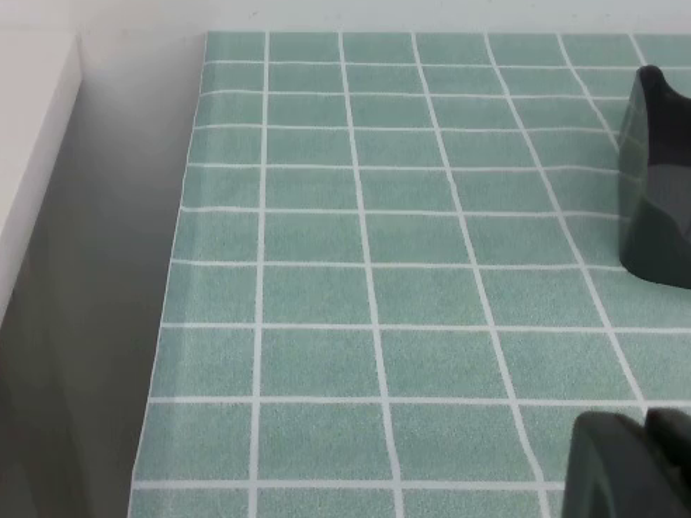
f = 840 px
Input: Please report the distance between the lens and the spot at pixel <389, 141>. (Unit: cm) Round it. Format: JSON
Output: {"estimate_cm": 52}
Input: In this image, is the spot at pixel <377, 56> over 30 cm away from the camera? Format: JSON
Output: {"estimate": true}
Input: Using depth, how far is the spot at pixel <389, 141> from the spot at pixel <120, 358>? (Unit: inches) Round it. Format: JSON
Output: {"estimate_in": 16}
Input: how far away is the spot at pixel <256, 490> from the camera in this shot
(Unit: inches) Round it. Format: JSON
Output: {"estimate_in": 12}
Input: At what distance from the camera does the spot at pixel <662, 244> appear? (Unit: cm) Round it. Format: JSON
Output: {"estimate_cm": 42}
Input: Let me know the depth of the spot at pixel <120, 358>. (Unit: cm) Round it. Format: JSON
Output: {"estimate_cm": 80}
